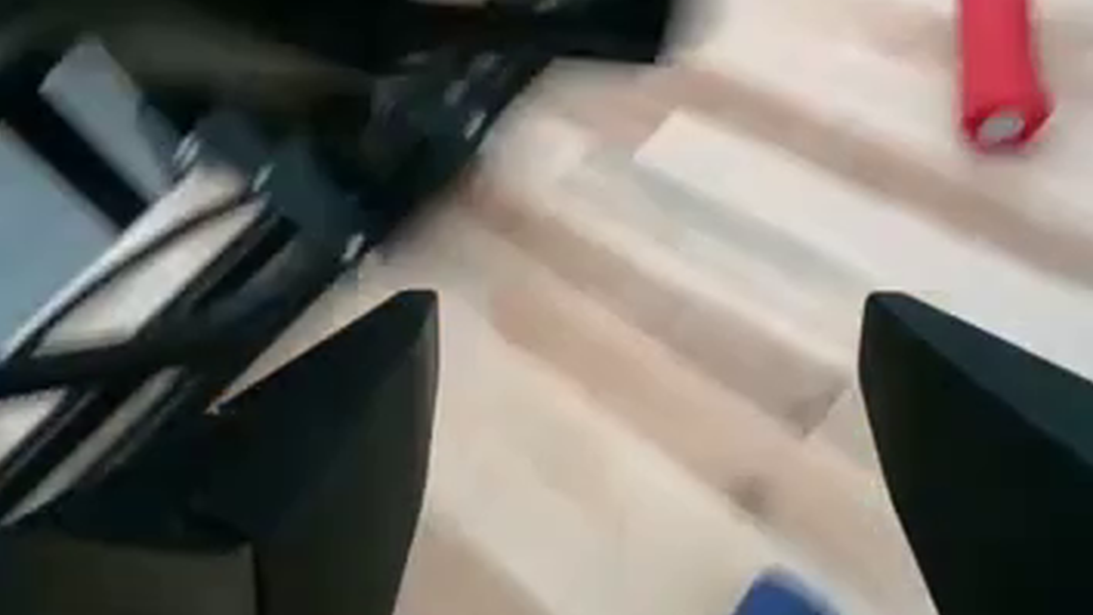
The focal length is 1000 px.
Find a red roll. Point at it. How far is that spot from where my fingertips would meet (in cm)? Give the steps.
Where the fingertips would meet: at (654, 330), depth ~ 10.9 cm
Red roll: at (1005, 97), depth ~ 50.2 cm
Ahead = object depth - fingertip depth = 50.2 - 10.9 = 39.3 cm
Right of the fingertips ~ 21.5 cm
Down from the fingertips ~ -5.0 cm
Distance = sqrt(ahead**2 + right**2 + down**2) = sqrt(39.3**2 + 21.5**2 + (-5.0)**2) = 45.1 cm
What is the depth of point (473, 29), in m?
0.110
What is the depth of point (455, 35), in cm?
10.9
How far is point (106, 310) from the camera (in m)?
0.671
